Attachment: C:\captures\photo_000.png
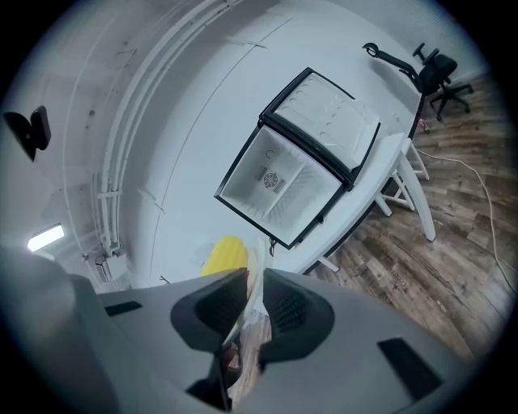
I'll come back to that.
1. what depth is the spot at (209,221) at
~1.400 meters
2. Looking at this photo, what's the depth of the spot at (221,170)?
~1.226 meters
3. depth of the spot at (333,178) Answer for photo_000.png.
~0.468 meters
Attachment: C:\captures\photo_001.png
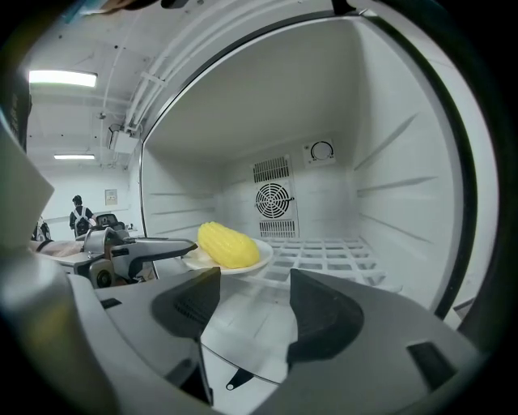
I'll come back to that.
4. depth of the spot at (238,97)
~0.132 meters
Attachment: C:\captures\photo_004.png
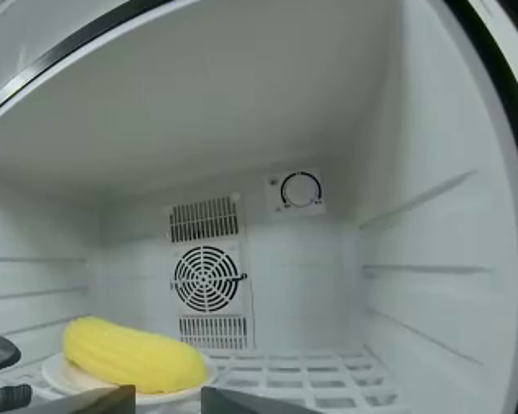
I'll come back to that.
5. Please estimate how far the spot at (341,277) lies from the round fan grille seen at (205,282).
~0.161 meters
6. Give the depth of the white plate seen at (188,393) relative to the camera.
~0.122 meters
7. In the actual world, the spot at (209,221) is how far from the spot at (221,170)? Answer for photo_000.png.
~0.611 meters
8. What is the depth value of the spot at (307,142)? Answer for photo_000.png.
~0.403 meters
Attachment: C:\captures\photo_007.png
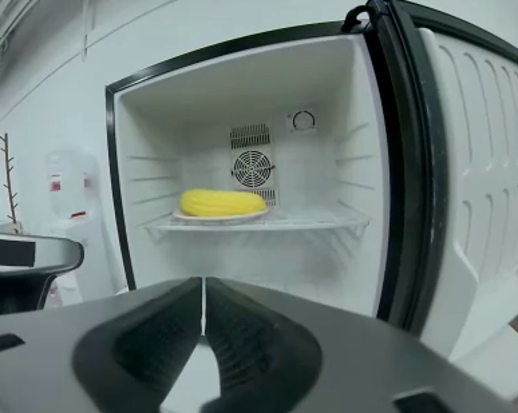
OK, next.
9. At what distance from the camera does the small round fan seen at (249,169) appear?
~0.450 meters
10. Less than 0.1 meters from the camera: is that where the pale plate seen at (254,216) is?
no
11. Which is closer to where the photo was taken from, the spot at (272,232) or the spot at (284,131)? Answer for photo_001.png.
the spot at (284,131)
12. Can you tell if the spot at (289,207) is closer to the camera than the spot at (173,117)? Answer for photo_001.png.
no
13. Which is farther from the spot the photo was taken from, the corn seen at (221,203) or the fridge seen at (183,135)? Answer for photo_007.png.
the fridge
